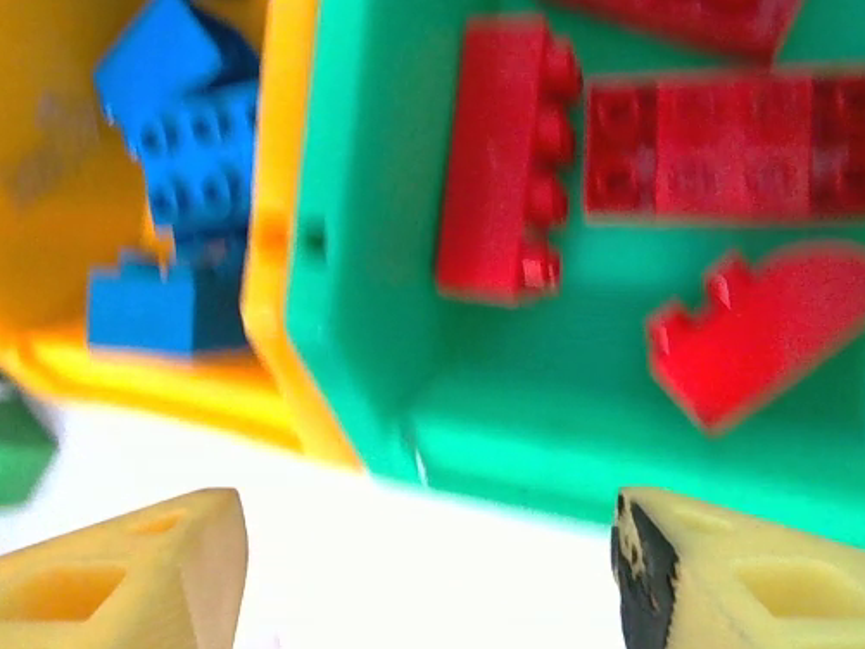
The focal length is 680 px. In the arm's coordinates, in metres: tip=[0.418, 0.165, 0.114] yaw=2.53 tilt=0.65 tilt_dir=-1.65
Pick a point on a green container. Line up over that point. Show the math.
Green container: at (392, 197)
Where the gripper would land: (516, 458)
Offset right in the picture ≈ -0.020 m
Offset up in the picture ≈ 0.052 m
Picture right, in the arm's axes = (cos(yaw), sin(yaw)) = (cos(2.53), sin(2.53)) = (-0.819, 0.574)
Picture up, in the arm's axes = (-sin(yaw), cos(yaw)) = (-0.574, -0.819)
Move = offset right · picture right + offset up · picture up = -0.020 · (-0.819, 0.574) + 0.052 · (-0.574, -0.819) = (-0.013, -0.054) m
New position = tip + move = (0.418, 0.165) + (-0.013, -0.054) = (0.405, 0.111) m
Length of the move = √((-0.013)² + (-0.054)²) = 0.056 m
Already lined up (within 0.02 m)? 0.056 ≥ 0.02, so no
